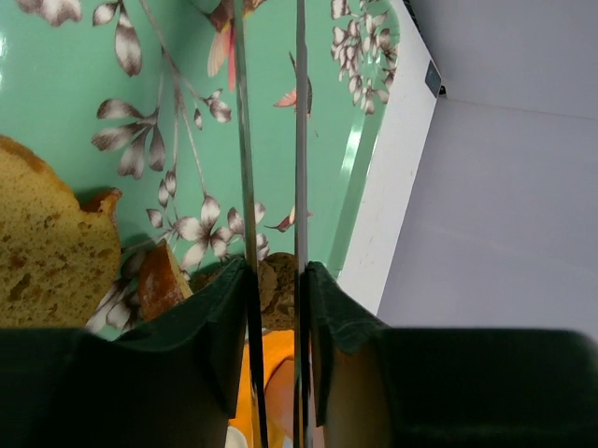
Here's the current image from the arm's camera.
What is the distance between the spot at <497, 291> and the spot at <283, 348>, measured point to point, in m? Just the number.

0.497

Next, the distance between the spot at <307, 131> and the spot at <65, 177>. In m, please. Just the number.

0.200

Distance from the spot at <435, 184> to the spot at <498, 376>, in m? Just the number.

0.758

Which of the spot at <307, 131> and the spot at <65, 177> is the camera farther from?

spot at <307, 131>

Give me the depth of the spot at <498, 376>. In m, please. Just the number.

0.031

Report the depth value at the spot at <283, 348>. In m, please. Just the number.

0.386

